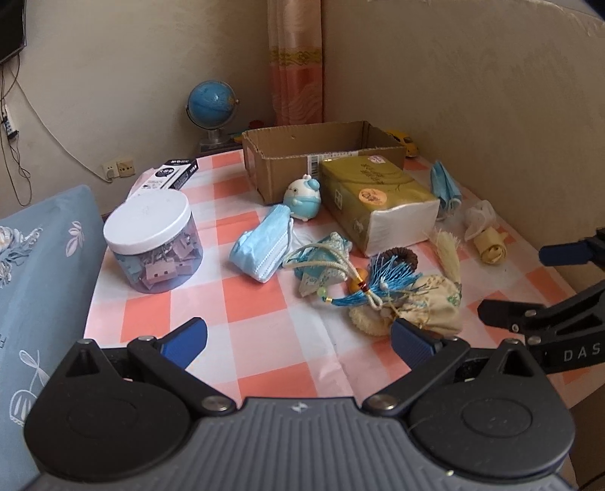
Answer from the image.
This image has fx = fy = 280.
What's the range from the camera to the spot at pixel (118,186) in millimetres? Roughly is fine. Format: JSON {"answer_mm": 1197}
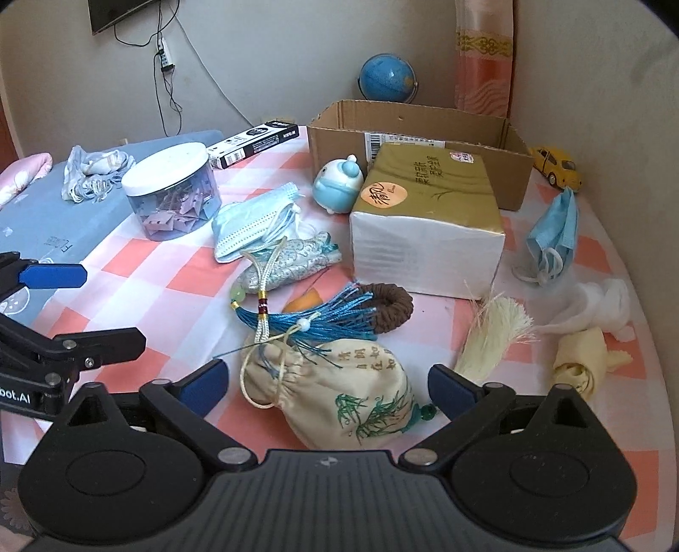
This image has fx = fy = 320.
What's the range from the camera to the spot at pixel (596,279) in millimetres? Roughly is fine. Format: JSON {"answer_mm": 207}
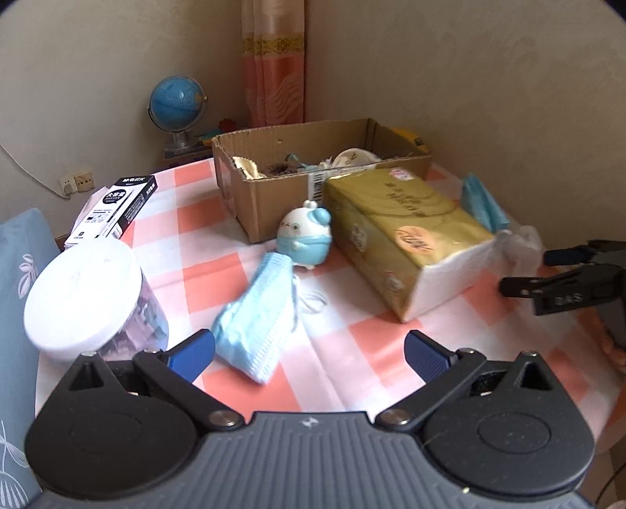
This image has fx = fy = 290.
What's the range from the camera to the spot at pixel (171,166) in millimetres? Roughly is fine. Format: JSON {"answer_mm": 920}
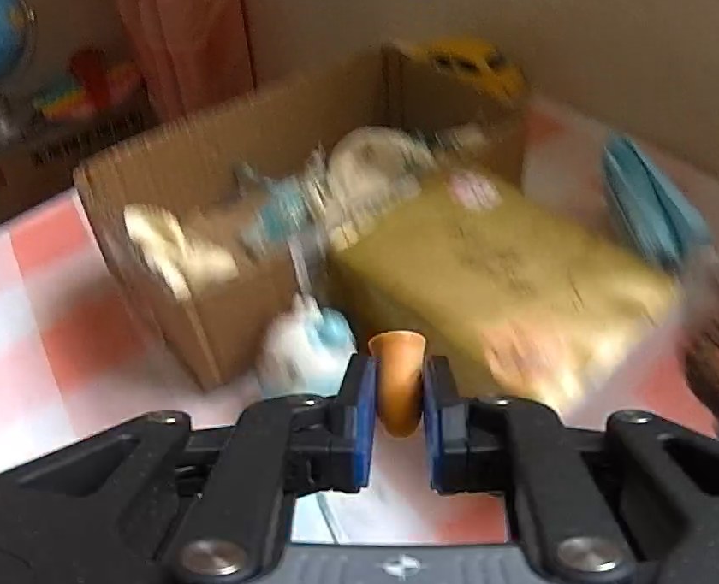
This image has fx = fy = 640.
What's the range from the camera to the spot at pixel (545,230) in millimetres? Roughly is fine. Format: JSON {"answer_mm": 276}
